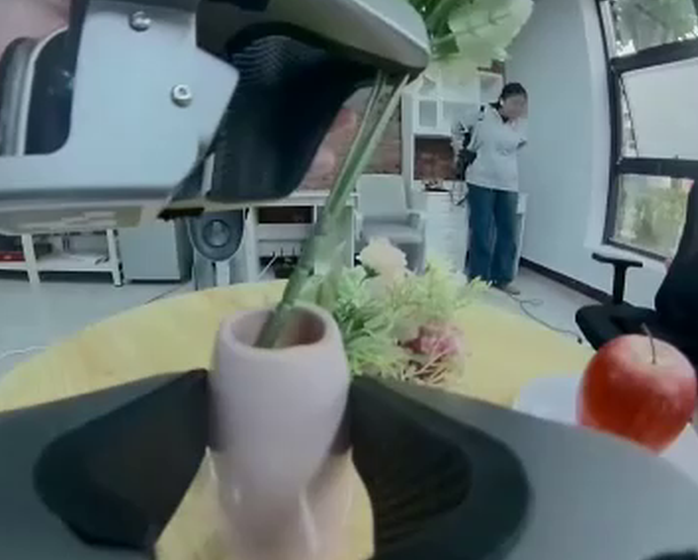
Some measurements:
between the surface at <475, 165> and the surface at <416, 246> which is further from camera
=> surface at <416, 246>
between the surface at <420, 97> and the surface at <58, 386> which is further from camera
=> surface at <420, 97>
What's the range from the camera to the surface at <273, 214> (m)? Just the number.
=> 2.60
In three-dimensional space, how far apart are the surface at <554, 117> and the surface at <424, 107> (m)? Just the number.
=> 1.19
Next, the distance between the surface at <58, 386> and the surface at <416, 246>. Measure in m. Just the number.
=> 2.49
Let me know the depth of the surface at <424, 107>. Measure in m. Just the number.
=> 2.39
